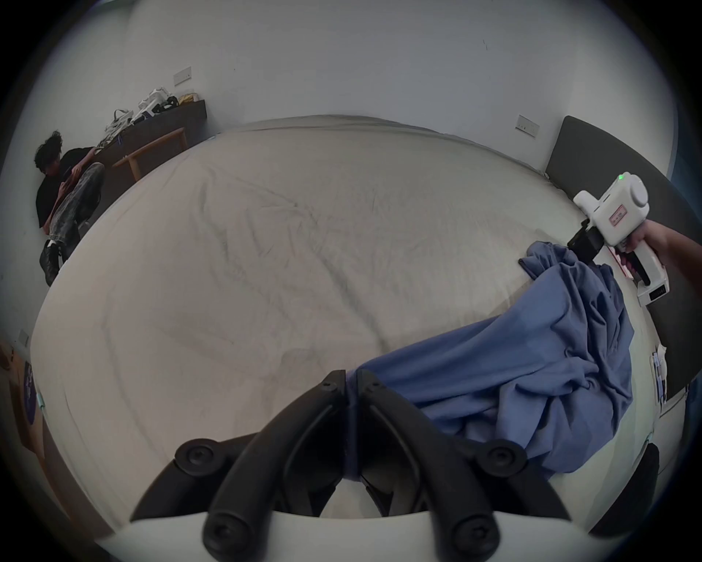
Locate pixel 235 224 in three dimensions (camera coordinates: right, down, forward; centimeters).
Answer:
(-15.3, -7.5, 24.1)

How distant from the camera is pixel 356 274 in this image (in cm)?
19.7

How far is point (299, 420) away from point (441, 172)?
1.718ft

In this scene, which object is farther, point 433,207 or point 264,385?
point 433,207

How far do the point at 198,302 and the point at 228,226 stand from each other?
0.395 feet

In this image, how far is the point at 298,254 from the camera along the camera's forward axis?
0.21 metres

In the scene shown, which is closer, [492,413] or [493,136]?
[492,413]

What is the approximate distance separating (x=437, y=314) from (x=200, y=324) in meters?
0.21

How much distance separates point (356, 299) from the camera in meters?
0.18

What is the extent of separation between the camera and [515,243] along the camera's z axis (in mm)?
260

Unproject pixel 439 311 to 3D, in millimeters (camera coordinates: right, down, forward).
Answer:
(79, 27, 175)

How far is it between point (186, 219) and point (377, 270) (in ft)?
1.00

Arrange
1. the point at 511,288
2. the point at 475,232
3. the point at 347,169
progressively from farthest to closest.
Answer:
the point at 347,169 > the point at 475,232 > the point at 511,288

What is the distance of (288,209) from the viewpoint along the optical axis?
265 millimetres

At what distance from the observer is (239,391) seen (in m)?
0.12

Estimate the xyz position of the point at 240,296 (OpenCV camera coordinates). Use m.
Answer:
(-0.101, 0.013, 0.173)

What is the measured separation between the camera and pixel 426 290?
0.19 metres

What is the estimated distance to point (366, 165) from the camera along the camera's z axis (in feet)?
1.28

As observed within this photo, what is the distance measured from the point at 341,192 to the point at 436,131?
100.3cm

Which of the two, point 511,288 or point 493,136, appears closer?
point 511,288

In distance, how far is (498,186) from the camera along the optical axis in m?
0.43

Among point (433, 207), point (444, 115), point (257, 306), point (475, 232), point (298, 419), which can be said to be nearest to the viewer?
point (298, 419)

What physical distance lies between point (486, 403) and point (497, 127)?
4.592ft
